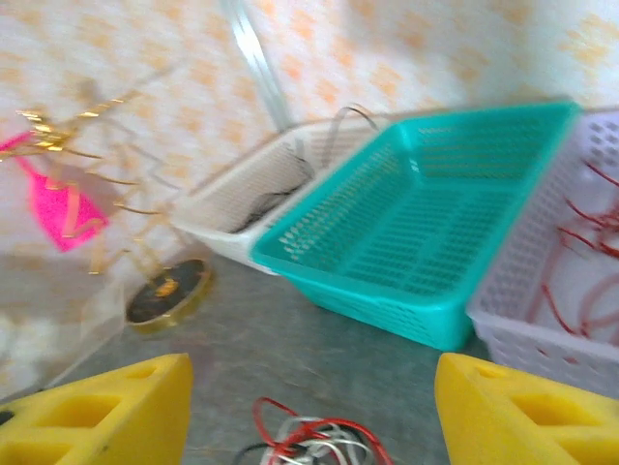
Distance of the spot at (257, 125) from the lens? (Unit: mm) 830 mm.
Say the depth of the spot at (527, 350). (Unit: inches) 11 in.
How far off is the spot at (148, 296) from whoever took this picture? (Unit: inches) 25 in.
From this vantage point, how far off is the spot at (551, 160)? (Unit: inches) 14 in.
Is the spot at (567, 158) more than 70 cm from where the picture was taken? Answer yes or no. No.
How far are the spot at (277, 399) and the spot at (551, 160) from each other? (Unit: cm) 36 cm.
